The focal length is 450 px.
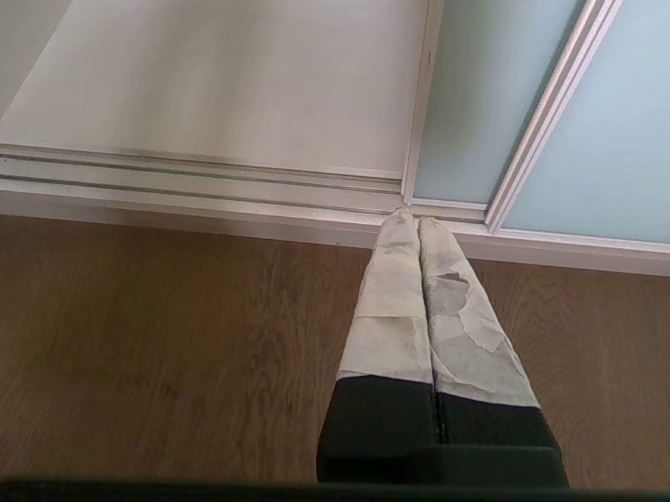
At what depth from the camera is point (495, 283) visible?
2.399 feet

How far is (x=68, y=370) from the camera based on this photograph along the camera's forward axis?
714 millimetres

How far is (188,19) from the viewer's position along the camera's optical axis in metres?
0.92

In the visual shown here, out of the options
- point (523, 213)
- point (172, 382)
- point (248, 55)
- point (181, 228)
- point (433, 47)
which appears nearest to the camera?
point (433, 47)

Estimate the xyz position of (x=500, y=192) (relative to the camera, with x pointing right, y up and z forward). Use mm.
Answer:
(234, 83, 618)

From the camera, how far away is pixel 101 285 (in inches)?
30.35

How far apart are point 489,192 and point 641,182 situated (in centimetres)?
20.0

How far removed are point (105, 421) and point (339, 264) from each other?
41.7cm

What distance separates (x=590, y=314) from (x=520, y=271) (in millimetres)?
129

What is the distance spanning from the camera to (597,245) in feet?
2.20

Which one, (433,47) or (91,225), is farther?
(91,225)

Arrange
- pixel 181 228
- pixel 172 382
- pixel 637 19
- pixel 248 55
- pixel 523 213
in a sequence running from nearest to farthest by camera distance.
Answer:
pixel 637 19, pixel 523 213, pixel 172 382, pixel 181 228, pixel 248 55

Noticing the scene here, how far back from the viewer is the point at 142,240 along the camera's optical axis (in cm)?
80.3

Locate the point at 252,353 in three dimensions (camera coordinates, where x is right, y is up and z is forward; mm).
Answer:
(-124, -158, 709)

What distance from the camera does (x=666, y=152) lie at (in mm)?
483

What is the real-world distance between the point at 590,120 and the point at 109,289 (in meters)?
0.74

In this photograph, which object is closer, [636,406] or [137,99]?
[636,406]

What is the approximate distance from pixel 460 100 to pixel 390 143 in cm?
26.8

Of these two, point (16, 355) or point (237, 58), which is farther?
point (237, 58)

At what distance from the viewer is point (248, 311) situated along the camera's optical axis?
739 mm

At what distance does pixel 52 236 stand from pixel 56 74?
0.31 meters

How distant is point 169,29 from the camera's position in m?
0.91

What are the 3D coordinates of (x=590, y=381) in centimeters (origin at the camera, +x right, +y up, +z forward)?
(39.4, -20.1, 66.1)
